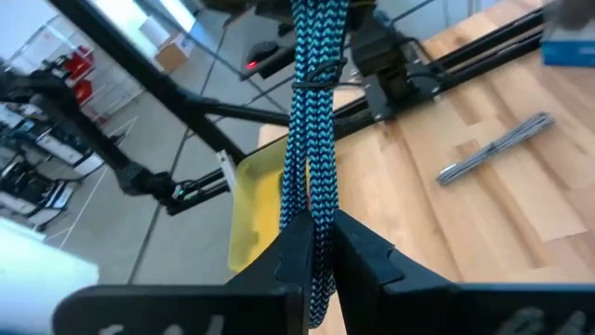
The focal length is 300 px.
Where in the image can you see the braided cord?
[311, 140]

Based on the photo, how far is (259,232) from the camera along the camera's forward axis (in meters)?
0.589

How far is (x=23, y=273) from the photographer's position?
2079 mm

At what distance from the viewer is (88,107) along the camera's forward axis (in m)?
5.266

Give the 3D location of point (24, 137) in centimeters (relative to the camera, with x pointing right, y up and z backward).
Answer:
(-366.5, 44.4, -404.7)

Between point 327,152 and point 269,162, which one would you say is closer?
point 327,152

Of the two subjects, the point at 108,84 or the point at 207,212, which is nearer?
the point at 207,212

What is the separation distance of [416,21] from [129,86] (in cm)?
467.2

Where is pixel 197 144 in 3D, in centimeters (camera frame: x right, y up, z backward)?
(-97.6, 25.3, -302.2)

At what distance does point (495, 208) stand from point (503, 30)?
0.350m

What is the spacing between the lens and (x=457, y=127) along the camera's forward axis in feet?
1.603

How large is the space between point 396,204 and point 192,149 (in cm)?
283.4

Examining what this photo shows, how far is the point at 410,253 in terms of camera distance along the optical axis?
16.07 inches

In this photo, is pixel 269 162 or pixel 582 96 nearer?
pixel 582 96

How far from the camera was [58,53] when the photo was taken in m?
4.547

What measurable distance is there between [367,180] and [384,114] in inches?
5.25

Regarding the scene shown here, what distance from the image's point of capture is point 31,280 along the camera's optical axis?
6.830 feet

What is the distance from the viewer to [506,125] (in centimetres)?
44.4
